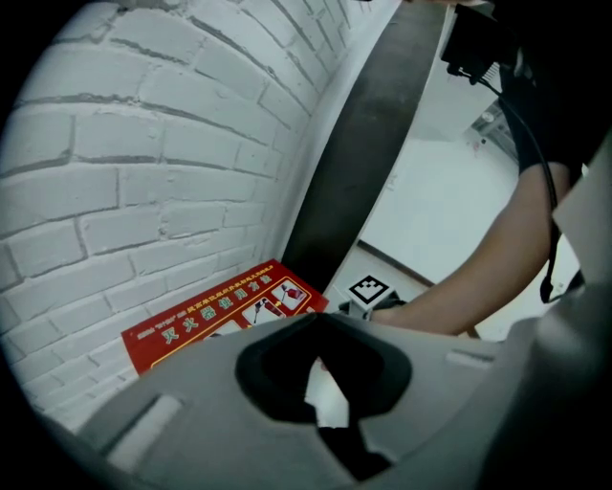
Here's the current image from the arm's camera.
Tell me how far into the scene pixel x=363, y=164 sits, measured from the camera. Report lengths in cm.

34.6 centimetres

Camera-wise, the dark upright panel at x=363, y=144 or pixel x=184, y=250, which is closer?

Pixel x=184, y=250

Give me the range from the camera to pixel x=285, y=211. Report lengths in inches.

16.6 inches

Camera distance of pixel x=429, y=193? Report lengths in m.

2.099 metres

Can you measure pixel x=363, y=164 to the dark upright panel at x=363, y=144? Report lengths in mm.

58 millimetres

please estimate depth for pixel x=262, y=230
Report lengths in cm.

39.8 centimetres

